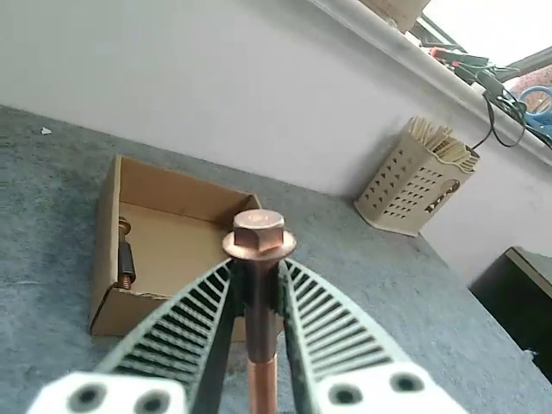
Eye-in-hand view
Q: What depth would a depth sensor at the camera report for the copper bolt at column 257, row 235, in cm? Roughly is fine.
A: 10 cm
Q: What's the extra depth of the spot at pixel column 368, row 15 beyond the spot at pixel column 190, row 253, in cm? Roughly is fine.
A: 12 cm
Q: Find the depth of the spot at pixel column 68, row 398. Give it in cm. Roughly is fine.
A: 7 cm
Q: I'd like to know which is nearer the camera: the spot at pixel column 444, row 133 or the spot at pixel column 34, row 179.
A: the spot at pixel column 34, row 179
